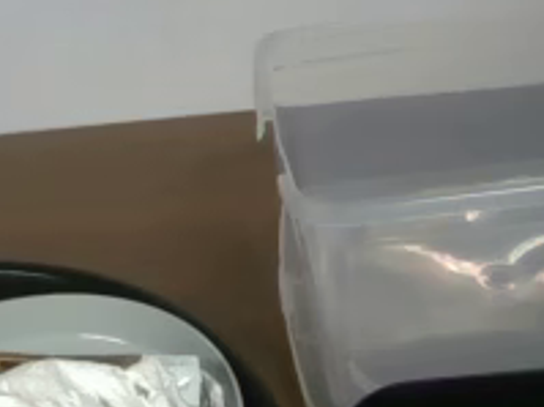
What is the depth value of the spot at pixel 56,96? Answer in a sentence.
The estimated depth of the spot at pixel 56,96 from the camera is 0.626 m.
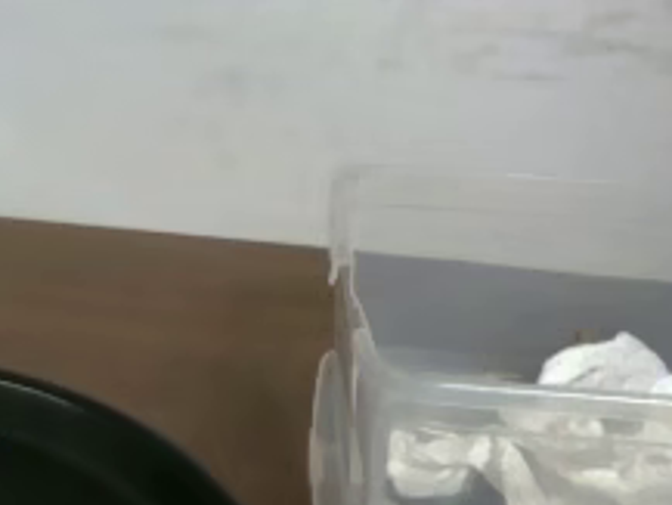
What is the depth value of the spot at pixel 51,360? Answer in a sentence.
The estimated depth of the spot at pixel 51,360 from the camera is 0.476 m.
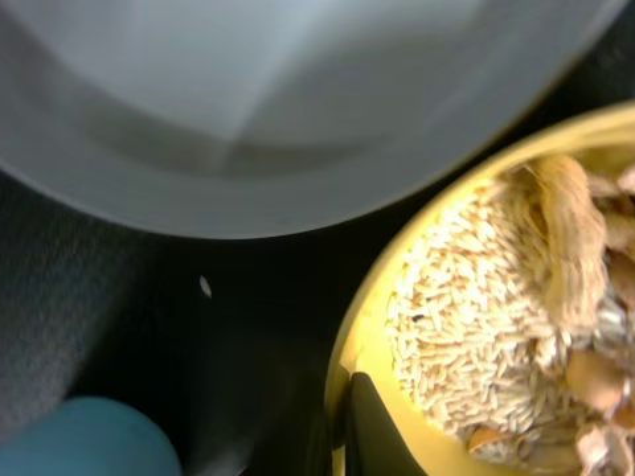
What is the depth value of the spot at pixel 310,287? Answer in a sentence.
The estimated depth of the spot at pixel 310,287 from the camera is 0.127 m.
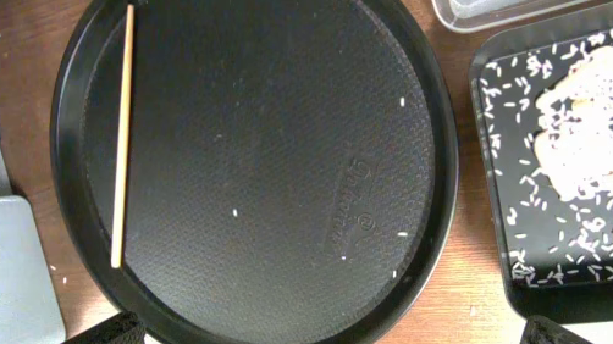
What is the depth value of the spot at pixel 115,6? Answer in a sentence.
The estimated depth of the spot at pixel 115,6 from the camera is 0.355 m.
